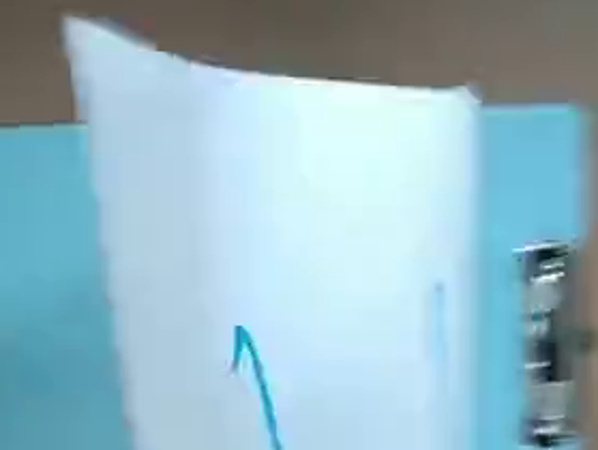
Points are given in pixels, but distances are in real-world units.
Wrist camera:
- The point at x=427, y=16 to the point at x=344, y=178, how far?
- My estimate is 6.5 inches.
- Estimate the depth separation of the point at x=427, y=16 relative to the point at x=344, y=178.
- 5.5 inches, approximately.
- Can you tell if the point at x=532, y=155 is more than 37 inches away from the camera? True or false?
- False.
